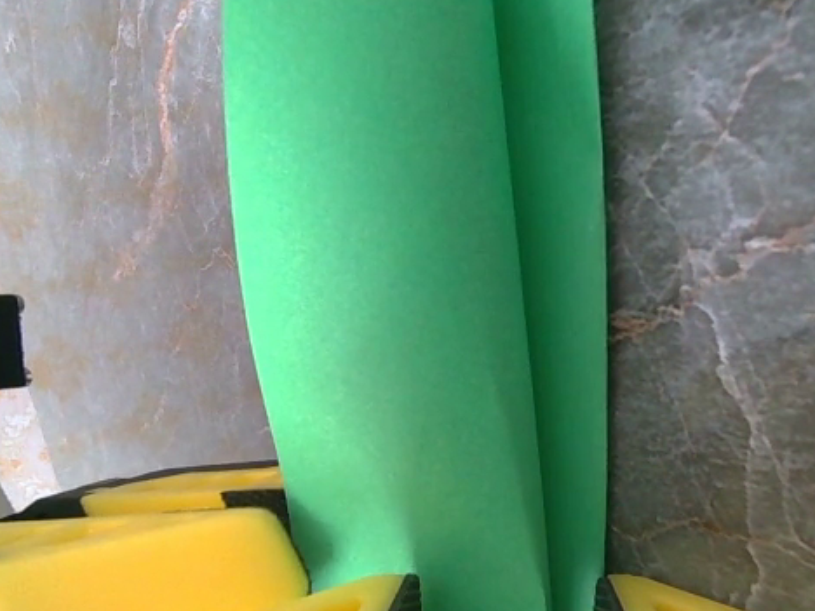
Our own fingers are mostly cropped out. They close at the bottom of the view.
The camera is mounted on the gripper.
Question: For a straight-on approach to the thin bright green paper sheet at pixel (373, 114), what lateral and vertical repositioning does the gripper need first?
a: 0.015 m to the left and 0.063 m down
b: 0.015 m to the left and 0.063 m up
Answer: b

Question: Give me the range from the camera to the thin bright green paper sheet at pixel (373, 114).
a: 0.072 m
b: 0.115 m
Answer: a

